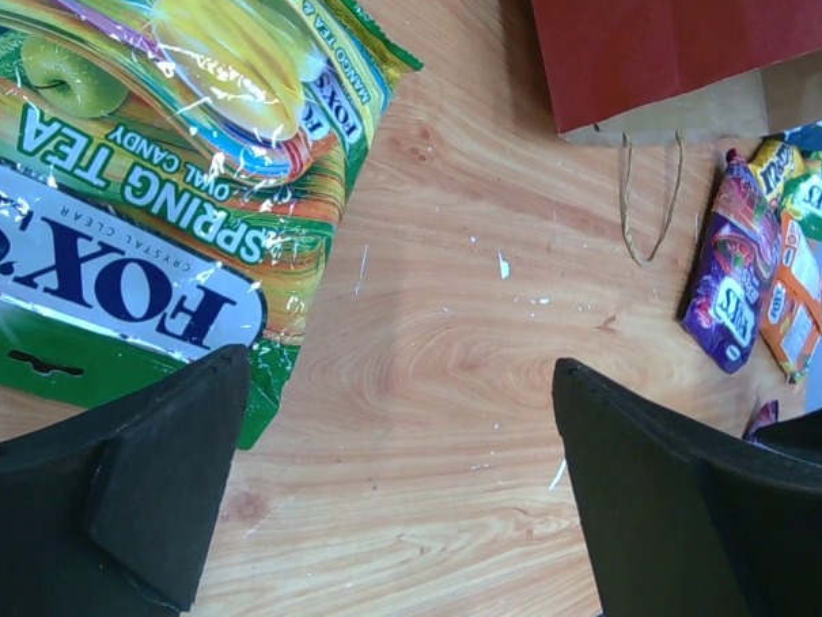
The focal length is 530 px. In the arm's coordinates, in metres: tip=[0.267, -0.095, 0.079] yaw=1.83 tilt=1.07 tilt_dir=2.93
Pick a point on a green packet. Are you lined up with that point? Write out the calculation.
Green packet: at (167, 121)
Where the gripper would land if lowered vertically: (303, 347)
Error right in the image ≈ -0.054 m
Error up in the image ≈ 0.067 m
Image right, in the arm's axes = (cos(yaw), sin(yaw)) = (cos(1.83), sin(1.83)) = (-0.256, 0.967)
Image up, in the arm's axes = (-sin(yaw), cos(yaw)) = (-0.967, -0.256)
Move = error right × image right + error up × image up = -0.054 × (-0.256, 0.967) + 0.067 × (-0.967, -0.256) = (-0.051, -0.069) m
New position = tip + move = (0.267, -0.095) + (-0.051, -0.069) = (0.216, -0.164) m
Distance to move = √((-0.051)² + (-0.069)²) = 0.086 m
Lined up (within 0.02 m)? 0.086 ≥ 0.02, so no
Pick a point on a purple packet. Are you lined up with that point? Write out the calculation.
Purple packet: at (738, 260)
Where the gripper would land if lowered vertically: (303, 347)
Error right in the image ≈ 0.398 m
Error up in the image ≈ 0.061 m
Image right, in the arm's axes = (cos(yaw), sin(yaw)) = (cos(1.83), sin(1.83)) = (-0.256, 0.967)
Image up, in the arm's axes = (-sin(yaw), cos(yaw)) = (-0.967, -0.256)
Move = error right × image right + error up × image up = 0.398 × (-0.256, 0.967) + 0.061 × (-0.967, -0.256) = (-0.161, 0.369) m
New position = tip + move = (0.267, -0.095) + (-0.161, 0.369) = (0.106, 0.274) m
Distance to move = √((-0.161)² + 0.369²) = 0.403 m
Lined up (within 0.02 m)? 0.403 ≥ 0.02, so no
